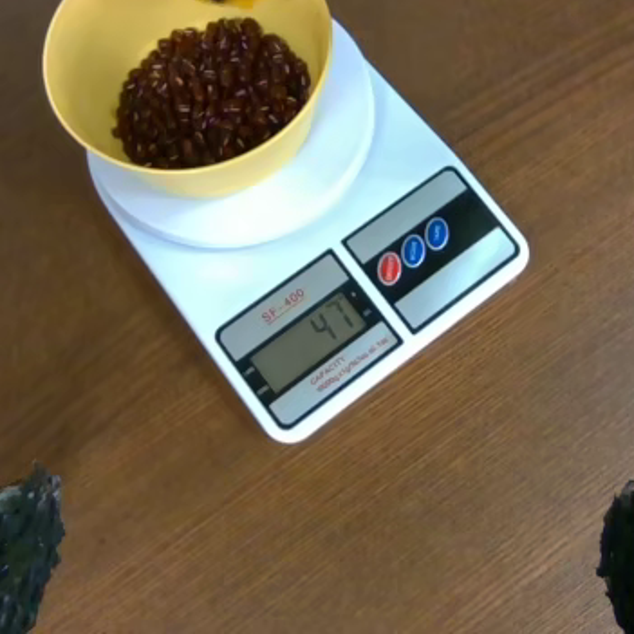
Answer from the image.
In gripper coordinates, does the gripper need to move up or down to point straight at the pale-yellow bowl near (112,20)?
up

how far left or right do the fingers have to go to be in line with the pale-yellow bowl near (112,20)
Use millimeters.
103 mm left

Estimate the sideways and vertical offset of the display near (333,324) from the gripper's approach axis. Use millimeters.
3 mm left, then 53 mm down

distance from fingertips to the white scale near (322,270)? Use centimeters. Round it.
19 cm

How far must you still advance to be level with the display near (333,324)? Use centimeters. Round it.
17 cm

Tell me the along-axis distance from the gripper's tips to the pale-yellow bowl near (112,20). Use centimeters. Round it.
22 cm

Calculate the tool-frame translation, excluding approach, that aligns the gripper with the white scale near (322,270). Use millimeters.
8 mm left, then 32 mm down

